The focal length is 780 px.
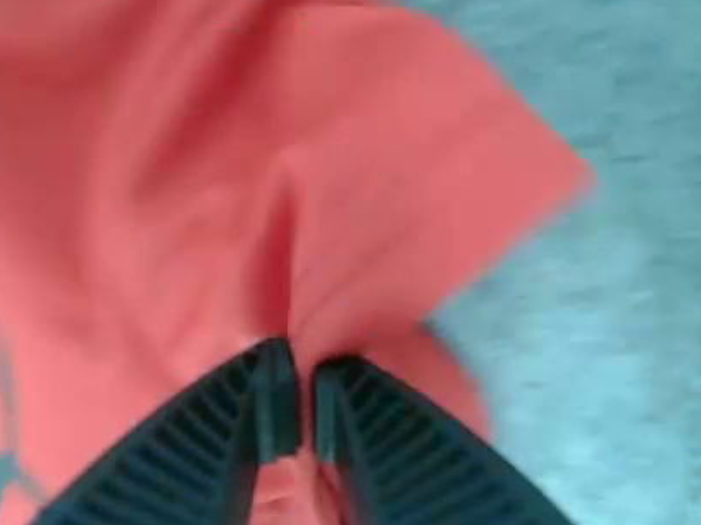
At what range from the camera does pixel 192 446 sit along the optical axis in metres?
0.105

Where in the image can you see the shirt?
[436, 159]

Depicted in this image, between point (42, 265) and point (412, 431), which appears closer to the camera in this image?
point (412, 431)

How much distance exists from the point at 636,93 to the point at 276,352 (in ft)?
0.321

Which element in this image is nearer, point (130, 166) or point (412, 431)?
point (412, 431)

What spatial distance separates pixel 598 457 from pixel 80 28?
0.156 metres

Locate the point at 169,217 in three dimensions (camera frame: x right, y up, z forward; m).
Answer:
(-0.038, 0.009, 0.161)

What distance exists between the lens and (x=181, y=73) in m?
0.150

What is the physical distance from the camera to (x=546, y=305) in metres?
0.184

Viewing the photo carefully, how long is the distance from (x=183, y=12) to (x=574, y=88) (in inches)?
3.30

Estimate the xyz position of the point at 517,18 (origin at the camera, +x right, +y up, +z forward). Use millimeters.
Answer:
(36, 52, 164)

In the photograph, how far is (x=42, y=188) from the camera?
0.163 meters

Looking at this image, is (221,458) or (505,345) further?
(505,345)

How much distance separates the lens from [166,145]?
0.156 m

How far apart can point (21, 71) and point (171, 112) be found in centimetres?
3.2

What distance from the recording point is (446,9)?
16.4 centimetres

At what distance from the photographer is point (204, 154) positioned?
0.512 feet

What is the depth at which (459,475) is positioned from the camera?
3.88 inches
